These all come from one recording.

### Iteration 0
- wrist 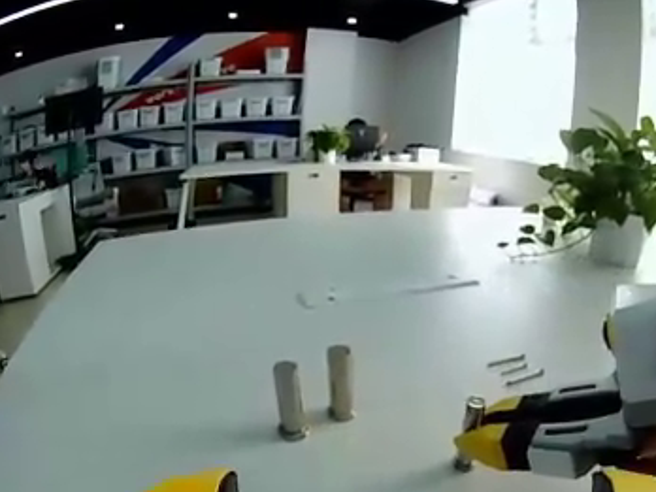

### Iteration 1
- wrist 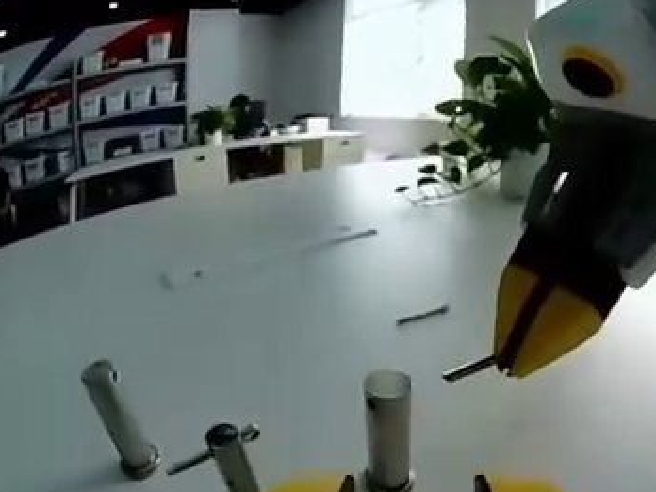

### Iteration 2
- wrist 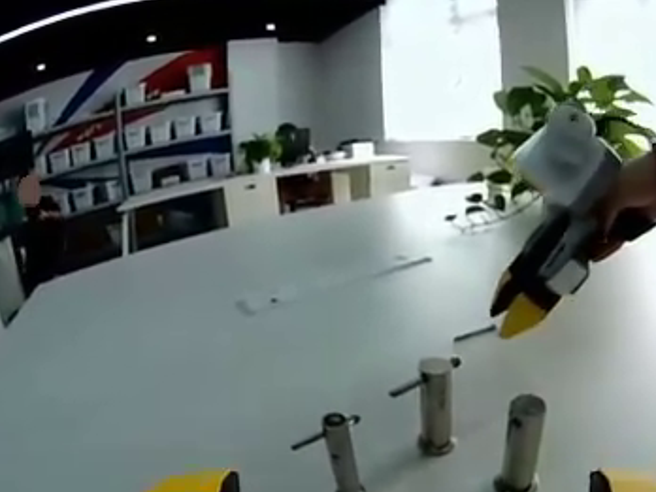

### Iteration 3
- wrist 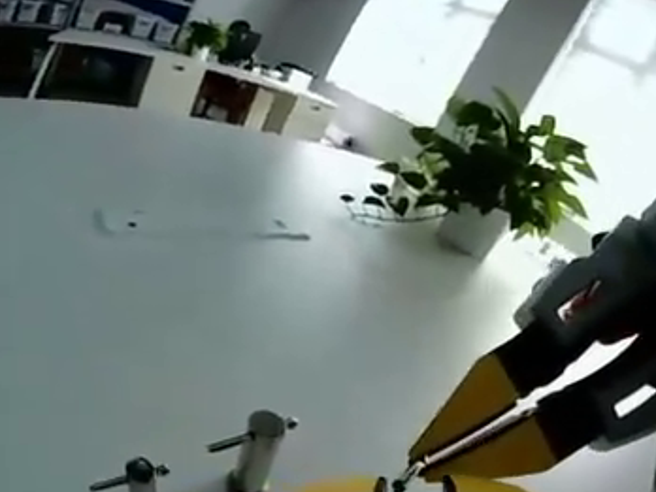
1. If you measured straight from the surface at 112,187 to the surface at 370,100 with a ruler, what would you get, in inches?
Roughly 139.7 inches.
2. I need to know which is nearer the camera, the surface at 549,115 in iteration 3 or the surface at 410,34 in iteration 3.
The surface at 549,115 in iteration 3.
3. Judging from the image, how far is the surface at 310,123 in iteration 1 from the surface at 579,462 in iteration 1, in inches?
Roughly 154.2 inches.
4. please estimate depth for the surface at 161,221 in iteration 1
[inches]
Roughly 28.2 inches.
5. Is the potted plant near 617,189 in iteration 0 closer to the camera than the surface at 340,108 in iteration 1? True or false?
True.
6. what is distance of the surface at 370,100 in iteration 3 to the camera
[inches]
Roughly 145.7 inches.
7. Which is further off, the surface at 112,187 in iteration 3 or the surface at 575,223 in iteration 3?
The surface at 575,223 in iteration 3.
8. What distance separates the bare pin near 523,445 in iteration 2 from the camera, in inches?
Roughly 6.5 inches.
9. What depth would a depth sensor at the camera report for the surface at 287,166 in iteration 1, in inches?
Roughly 138.5 inches.
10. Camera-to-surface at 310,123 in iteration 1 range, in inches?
Roughly 150.7 inches.
